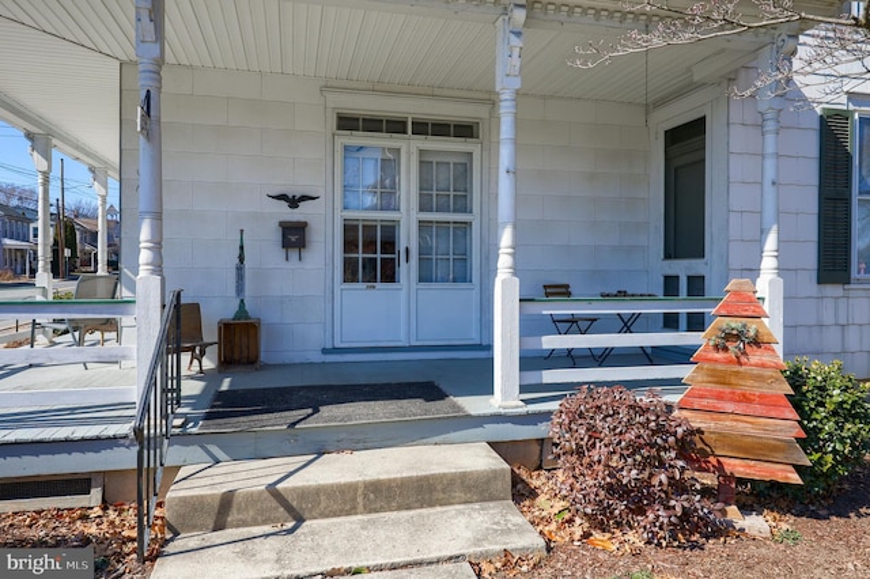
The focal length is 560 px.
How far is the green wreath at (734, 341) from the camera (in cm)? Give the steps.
Edge pixels: (709, 340), (758, 340)
True size: about 29.0 cm
Size in the image = 758 - 709 = 49 px
Distance = focal length * true size / size in the image = 560 * 29.0 / 49 = 331.4 cm
